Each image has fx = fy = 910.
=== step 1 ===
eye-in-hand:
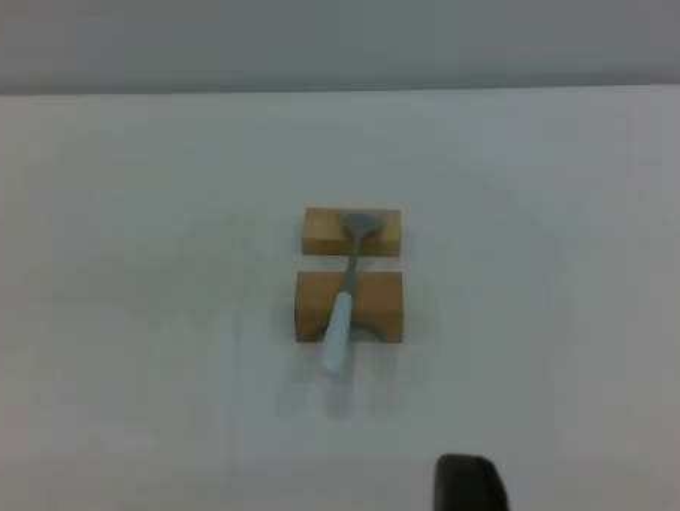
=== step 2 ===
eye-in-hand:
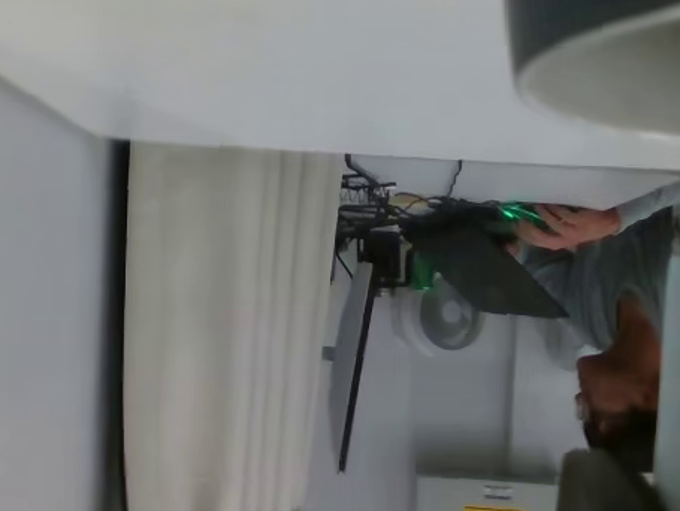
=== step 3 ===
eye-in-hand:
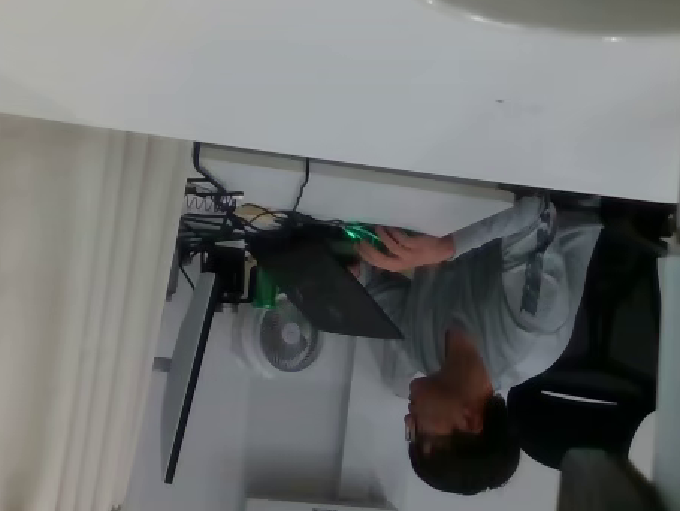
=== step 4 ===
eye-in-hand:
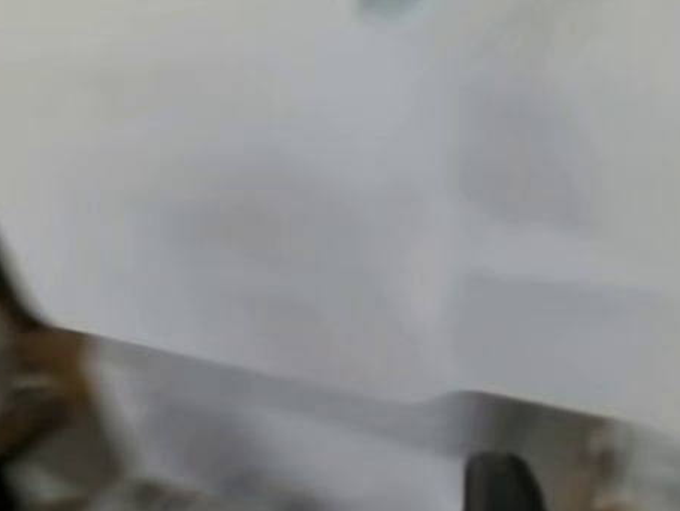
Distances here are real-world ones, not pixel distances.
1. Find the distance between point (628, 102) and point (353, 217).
Looks like 17.2 centimetres.
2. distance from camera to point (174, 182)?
Approximately 58.4 centimetres.
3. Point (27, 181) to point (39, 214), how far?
About 2.8 centimetres apart.
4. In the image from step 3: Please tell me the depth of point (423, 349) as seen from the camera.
Its depth is about 204.6 centimetres.
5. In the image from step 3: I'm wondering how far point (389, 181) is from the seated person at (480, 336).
About 85.2 centimetres, straight-line.
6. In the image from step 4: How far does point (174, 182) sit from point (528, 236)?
It's about 24.2 centimetres.
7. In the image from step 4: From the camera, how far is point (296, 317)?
Roughly 58.7 centimetres.
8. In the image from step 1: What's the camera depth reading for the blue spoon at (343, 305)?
Depth: 48.6 centimetres.
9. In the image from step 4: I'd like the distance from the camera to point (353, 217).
Roughly 51.0 centimetres.
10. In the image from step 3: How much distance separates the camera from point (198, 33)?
Maybe 45.7 centimetres.
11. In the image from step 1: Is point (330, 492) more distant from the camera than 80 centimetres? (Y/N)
N
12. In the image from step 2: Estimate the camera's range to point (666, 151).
The camera is 64.2 centimetres from point (666, 151).
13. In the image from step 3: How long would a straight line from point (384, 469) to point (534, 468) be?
approx 53.1 centimetres
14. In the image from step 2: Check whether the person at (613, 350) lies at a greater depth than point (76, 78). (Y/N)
Y
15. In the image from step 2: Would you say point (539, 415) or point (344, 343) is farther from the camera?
Looks like point (539, 415).
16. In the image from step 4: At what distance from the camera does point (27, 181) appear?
Looks like 68.3 centimetres.
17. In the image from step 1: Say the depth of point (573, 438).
About 46.8 centimetres from the camera.
